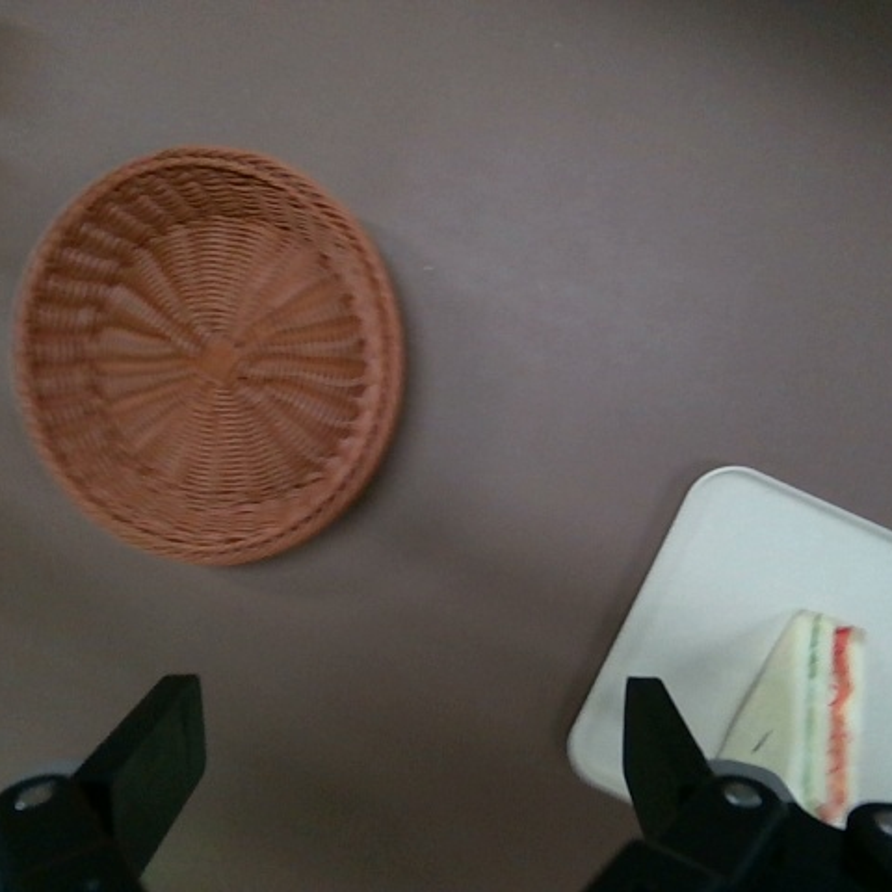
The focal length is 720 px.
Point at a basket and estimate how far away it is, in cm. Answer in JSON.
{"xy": [210, 329], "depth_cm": 54.8}
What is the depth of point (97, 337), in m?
0.560
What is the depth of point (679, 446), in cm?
52.9
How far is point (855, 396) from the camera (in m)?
0.513
